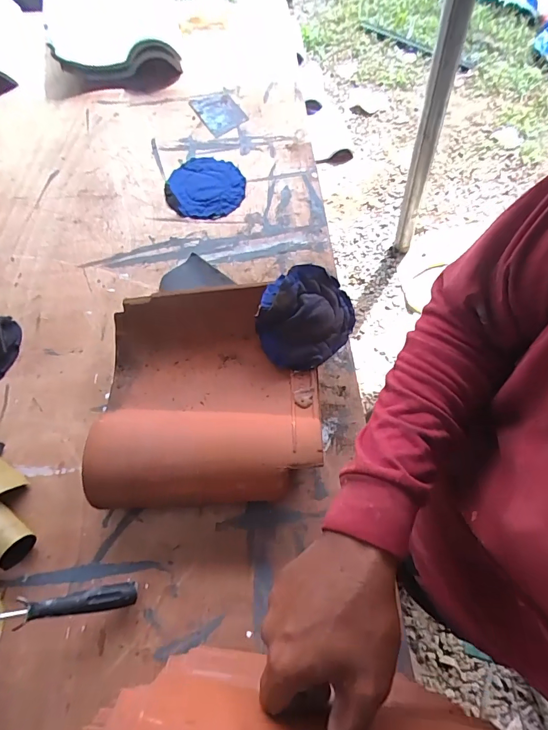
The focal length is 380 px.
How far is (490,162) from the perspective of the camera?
1811mm

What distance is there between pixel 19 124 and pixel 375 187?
1400mm

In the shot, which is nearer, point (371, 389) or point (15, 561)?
point (15, 561)

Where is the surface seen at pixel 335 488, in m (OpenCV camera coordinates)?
(0.090, 0.180, 0.560)

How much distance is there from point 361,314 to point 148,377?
3.689 ft

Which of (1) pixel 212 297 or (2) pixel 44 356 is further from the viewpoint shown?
(2) pixel 44 356

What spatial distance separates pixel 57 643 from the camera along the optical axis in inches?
19.96

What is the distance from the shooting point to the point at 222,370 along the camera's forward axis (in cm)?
58.9

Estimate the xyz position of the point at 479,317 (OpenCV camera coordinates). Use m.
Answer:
(0.160, -0.037, 0.297)

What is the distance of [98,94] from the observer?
0.957 m

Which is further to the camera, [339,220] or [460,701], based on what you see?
[339,220]

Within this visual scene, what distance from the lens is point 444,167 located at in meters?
1.814

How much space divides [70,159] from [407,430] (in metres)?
0.945

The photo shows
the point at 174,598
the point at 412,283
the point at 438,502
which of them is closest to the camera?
the point at 438,502

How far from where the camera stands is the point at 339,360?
638 mm

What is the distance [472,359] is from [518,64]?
2660 millimetres

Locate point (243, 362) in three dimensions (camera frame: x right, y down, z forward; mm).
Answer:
(-47, -4, 591)

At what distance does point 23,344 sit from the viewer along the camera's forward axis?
26.87 inches

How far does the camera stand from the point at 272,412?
555 millimetres

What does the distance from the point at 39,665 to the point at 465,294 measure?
26.11 inches

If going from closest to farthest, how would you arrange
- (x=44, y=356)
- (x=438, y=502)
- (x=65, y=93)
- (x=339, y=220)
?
(x=438, y=502) → (x=44, y=356) → (x=65, y=93) → (x=339, y=220)

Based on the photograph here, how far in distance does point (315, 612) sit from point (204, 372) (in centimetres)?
39.8

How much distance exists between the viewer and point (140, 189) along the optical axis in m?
0.818
